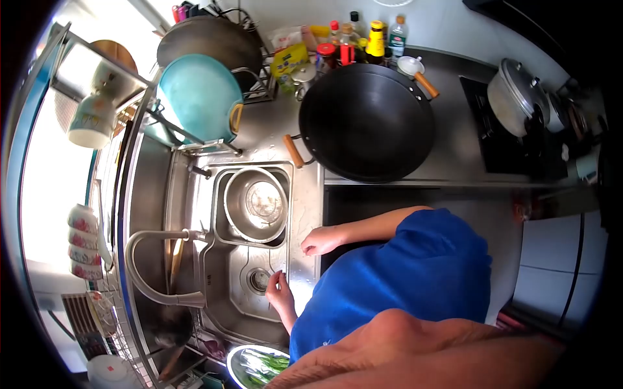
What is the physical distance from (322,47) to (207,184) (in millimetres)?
692

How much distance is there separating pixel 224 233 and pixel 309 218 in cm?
37.6

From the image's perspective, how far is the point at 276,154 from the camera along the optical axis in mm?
683

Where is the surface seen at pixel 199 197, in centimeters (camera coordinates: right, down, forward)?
(-45.4, 6.3, 73.4)

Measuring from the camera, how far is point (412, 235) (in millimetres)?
251

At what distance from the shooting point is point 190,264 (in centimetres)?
65.2

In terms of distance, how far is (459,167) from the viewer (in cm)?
67.3

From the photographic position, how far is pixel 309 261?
0.60 metres

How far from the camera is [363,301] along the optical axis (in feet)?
0.71

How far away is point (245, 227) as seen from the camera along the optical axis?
2.418 ft

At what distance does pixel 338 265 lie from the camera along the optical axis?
0.33 m

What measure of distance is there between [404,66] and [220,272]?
1128 mm

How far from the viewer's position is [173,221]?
0.64 meters

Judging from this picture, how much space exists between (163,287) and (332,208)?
724 millimetres

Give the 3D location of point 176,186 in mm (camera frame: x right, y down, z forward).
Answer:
(-528, 14, 661)

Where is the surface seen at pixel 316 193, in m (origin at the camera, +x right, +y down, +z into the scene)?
(0.020, 0.034, 0.636)
